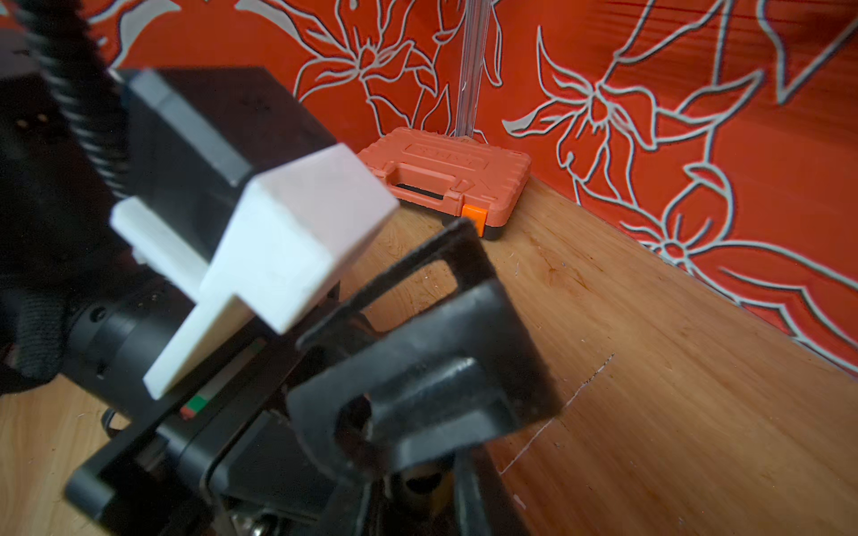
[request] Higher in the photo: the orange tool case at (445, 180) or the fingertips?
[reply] the orange tool case at (445, 180)
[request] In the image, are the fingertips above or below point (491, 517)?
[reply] above
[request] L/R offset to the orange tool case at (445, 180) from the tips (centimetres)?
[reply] right 3.5 cm
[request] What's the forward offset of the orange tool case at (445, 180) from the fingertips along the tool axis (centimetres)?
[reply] 39.1 cm
